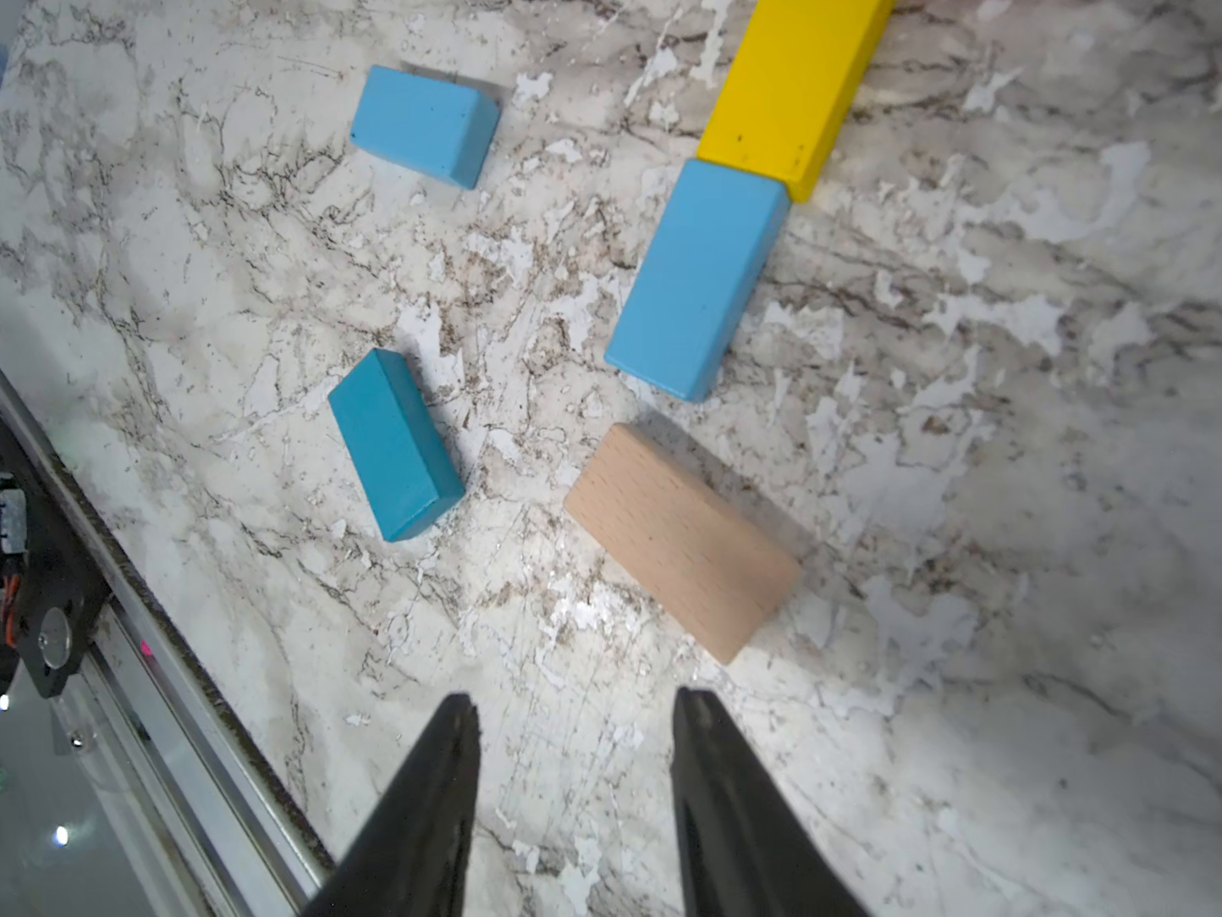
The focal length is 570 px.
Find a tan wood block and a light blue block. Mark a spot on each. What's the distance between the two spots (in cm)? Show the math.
Tan wood block: pixel (674, 533), depth ~ 15.2 cm
Light blue block: pixel (724, 209), depth ~ 15.2 cm
Offset across the image ~ 8.2 cm
Depth offset = 15.2 - 15.2 = 0.0 cm
Total distance = sqrt(offset across the image**2 + depth offset**2) = sqrt(8.2**2 + 0.0**2) = 8.2 cm
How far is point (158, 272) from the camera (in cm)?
30.8
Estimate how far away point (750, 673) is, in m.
0.15
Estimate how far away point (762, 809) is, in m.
0.07
